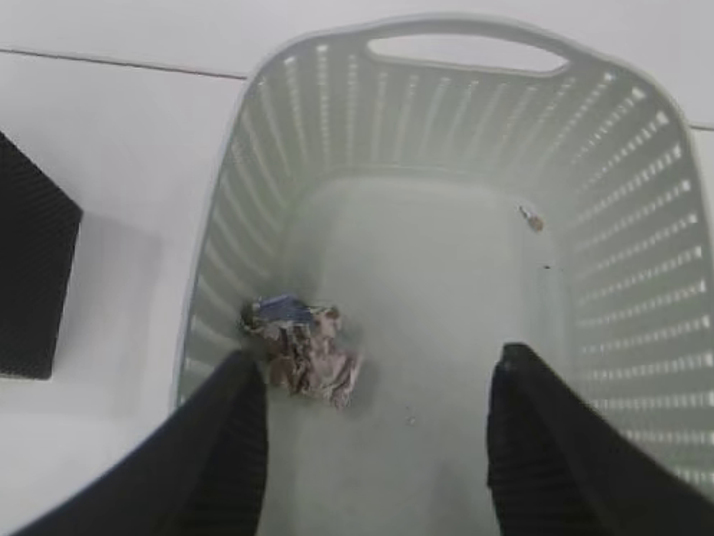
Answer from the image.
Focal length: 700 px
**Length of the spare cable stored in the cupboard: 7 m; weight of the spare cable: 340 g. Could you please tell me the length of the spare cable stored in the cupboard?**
7 m

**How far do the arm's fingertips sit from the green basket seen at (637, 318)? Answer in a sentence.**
I estimate 0.163 m.

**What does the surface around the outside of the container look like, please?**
It is a plain white surface with a thin dark line running across it near the top.

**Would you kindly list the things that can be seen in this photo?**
There is a pale basket with slotted sides, a crumpled wrapper-like item, a few tiny bits of debris, a black object at the left and two dark gripper fingers.

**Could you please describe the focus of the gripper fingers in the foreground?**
Blurry and out of focus

